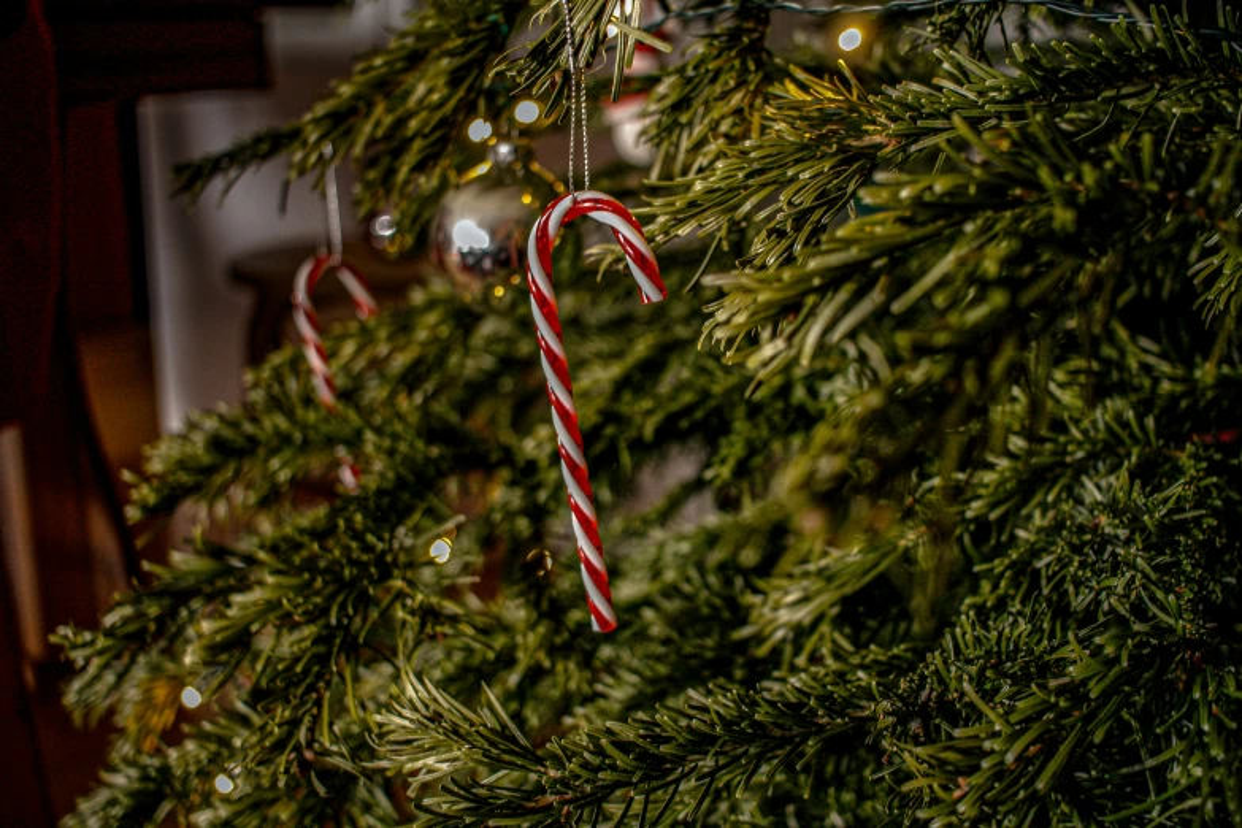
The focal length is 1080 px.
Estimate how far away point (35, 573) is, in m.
0.56
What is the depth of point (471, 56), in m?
0.31
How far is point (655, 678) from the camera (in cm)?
33.7
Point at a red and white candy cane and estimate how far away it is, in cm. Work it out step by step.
Location: (562, 368)
Opposite edges: (581, 194), (597, 628)
Span in the image = √((597 - 581)² + (628 - 194)²) = 434 px
Physical span ≈ 12.1 cm
Depth = focal length · physical span / span in the image = 1080 · 12.1 / 434 = 30.1 cm
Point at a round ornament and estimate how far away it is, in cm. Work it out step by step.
Location: (492, 219)
Opposite edges: (459, 287), (529, 145)
Span in the image = √((529 - 459)² + (287 - 145)²) = 158 px
Physical span ≈ 6.3 cm
Depth = focal length · physical span / span in the image = 1080 · 6.3 / 158 = 43.1 cm
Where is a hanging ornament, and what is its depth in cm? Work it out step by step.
Location: (313, 322)
Opposite edges: (325, 148), (341, 484)
Span in the image = √((341 - 325)² + (484 - 148)²) = 336 px
Physical span ≈ 14.9 cm
Depth = focal length · physical span / span in the image = 1080 · 14.9 / 336 = 47.9 cm
